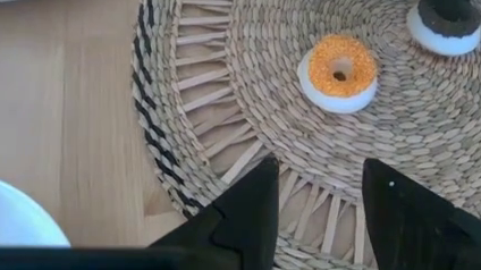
**Question:** I need to point straight at the orange donut at [342, 65]. How much left/right, how much up/down?
(A) 2.5 centimetres to the left, 0.9 centimetres up
(B) 2.5 centimetres to the right, 0.9 centimetres up
**Answer:** (B) 2.5 centimetres to the right, 0.9 centimetres up

**Question:** Does the TCP fall short of the orange donut at [342, 65] after 7 centimetres along its heading?
(A) No
(B) Yes
**Answer:** (B) Yes

